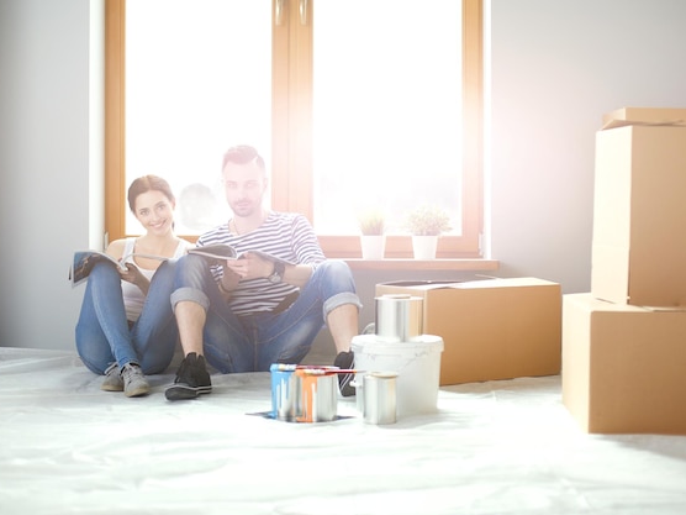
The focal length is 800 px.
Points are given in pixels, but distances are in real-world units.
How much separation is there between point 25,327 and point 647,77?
245 centimetres

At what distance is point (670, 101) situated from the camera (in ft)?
9.20

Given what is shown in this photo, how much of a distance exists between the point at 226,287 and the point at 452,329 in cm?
70

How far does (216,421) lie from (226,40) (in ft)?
5.69

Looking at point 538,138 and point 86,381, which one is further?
point 538,138

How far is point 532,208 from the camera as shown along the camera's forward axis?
286 centimetres

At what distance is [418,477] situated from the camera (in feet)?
4.46

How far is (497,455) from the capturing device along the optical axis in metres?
1.51

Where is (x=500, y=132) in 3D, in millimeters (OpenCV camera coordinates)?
(565, -448, 2862)

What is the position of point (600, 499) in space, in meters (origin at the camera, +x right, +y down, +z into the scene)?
(0.40, 0.38, 1.25)

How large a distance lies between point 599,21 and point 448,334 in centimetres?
133

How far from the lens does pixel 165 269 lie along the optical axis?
2.35 metres

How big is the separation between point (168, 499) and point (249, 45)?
7.04 ft

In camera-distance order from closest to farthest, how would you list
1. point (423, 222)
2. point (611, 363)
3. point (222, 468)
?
point (222, 468) < point (611, 363) < point (423, 222)

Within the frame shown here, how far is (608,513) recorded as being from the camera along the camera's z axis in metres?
1.19

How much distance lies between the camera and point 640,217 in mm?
1725

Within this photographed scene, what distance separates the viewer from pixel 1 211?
3.00 meters

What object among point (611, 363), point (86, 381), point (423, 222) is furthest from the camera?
point (423, 222)

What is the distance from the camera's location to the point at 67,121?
2.93 metres

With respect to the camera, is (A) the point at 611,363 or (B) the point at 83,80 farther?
(B) the point at 83,80

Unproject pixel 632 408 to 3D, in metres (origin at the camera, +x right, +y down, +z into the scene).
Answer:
(0.62, 0.32, 1.69)

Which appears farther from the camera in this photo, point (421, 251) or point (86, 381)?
point (421, 251)

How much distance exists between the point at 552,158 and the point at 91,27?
5.73ft
